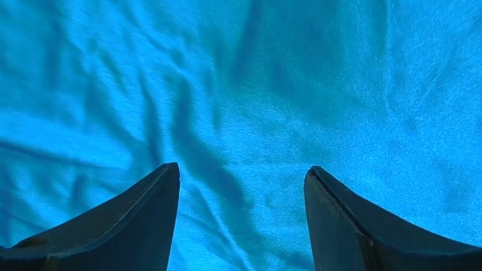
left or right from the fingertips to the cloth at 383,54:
right
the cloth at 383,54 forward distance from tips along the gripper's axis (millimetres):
38
